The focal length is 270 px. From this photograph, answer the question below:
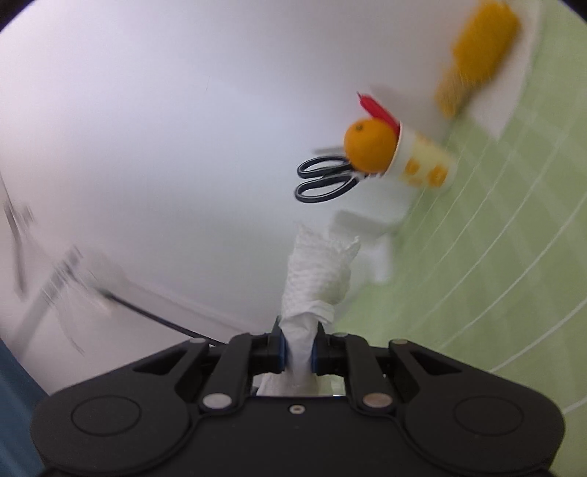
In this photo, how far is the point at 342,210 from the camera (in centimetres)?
43.7

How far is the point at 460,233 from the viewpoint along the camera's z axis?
0.232 metres

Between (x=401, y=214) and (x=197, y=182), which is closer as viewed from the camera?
(x=401, y=214)

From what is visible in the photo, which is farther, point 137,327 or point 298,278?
point 137,327

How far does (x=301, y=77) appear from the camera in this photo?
301 millimetres

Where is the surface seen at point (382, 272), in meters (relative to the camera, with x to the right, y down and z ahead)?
(0.125, 0.027, 0.394)

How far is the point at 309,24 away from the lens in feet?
0.804

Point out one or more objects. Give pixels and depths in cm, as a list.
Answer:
- paper cup (422, 161): 26.3 cm
- twisted white paper towel (316, 279): 12.2 cm

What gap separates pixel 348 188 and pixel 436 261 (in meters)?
0.131

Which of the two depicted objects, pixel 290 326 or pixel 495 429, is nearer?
pixel 495 429

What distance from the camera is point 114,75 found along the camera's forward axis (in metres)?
0.326

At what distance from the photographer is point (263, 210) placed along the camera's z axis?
477 millimetres

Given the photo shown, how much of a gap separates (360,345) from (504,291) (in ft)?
0.438

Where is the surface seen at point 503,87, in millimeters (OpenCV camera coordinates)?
(200, -164, 172)

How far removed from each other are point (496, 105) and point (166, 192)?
562 millimetres

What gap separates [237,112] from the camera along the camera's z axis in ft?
1.162

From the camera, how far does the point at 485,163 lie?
20.5 centimetres

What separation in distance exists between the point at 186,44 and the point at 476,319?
475 millimetres
